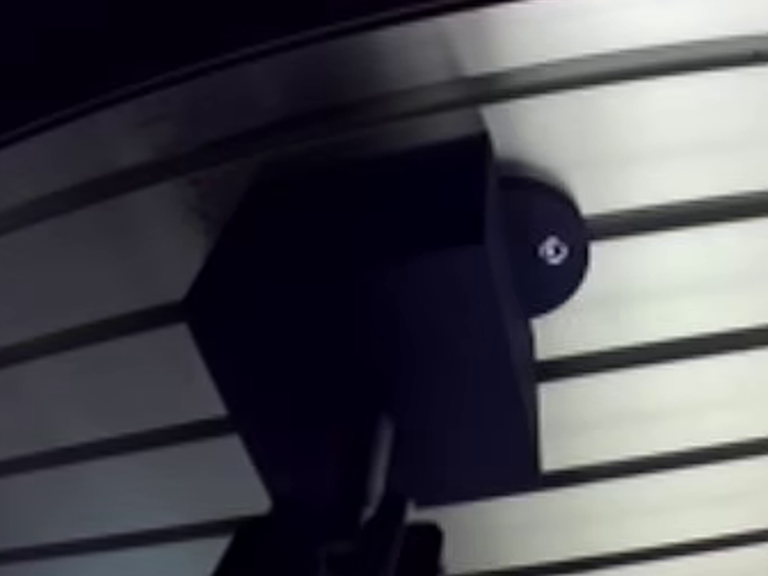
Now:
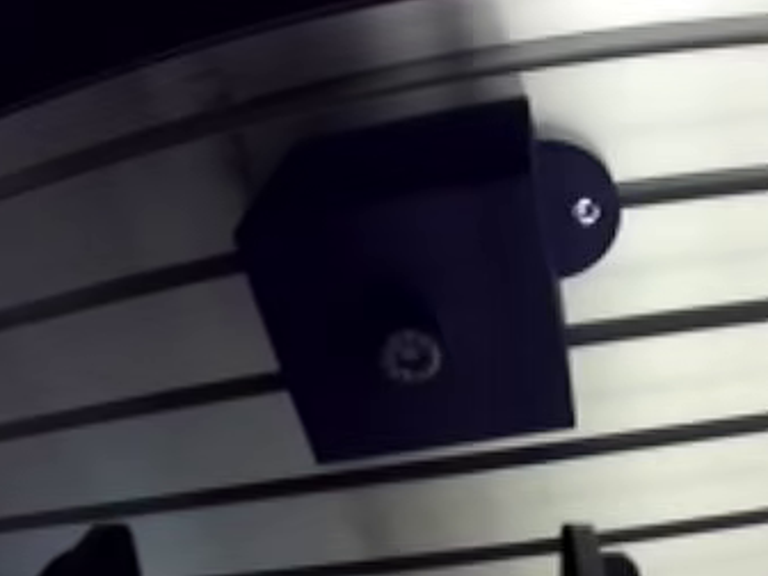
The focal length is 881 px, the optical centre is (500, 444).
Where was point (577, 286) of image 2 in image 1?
[549, 323]
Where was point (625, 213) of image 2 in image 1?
[596, 248]
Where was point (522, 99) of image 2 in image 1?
[483, 135]
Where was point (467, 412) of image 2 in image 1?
[434, 472]
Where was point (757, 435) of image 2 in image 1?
[744, 460]
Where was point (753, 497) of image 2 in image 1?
[741, 520]
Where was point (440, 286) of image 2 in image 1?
[398, 352]
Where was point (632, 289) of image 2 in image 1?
[606, 322]
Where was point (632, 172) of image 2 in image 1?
[603, 205]
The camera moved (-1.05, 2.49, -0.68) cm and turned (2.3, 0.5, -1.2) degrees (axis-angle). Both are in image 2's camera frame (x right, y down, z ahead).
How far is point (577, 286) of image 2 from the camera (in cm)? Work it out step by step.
In image 1: (549, 323)
Lens distortion: small
Corrected for the turn = (549, 323) rotated by (-2.3, -0.5, 1.2) degrees = (543, 360)
Parallax in y = 360 − 286 = 74 px
Pixels from centre = 360 − 444 = -84 px
Depth = (focal length × move down − pixels from centre × move ahead) ÷ parallax = (881 × 2.49 − (-84) × (-0.68)) ÷ 74 = (2193.69 − 57.12) ÷ 74 = 2136.57 ÷ 74 = 28.9 cm
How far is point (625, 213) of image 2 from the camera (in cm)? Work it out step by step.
In image 1: (596, 248)
Lens distortion: small
Corrected for the turn = (596, 248) rotated by (-2.3, -0.5, 1.2) degrees = (591, 287)
Parallax in y = 287 − 213 = 74 px
Pixels from centre = 287 − 444 = -157 px
Depth = (focal length × move down − pixels from centre × move ahead) ÷ parallax = (881 × 2.49 − (-157) × (-0.68)) ÷ 74 = (2193.69 − 106.76) ÷ 74 = 2086.93 ÷ 74 = 28.2 cm
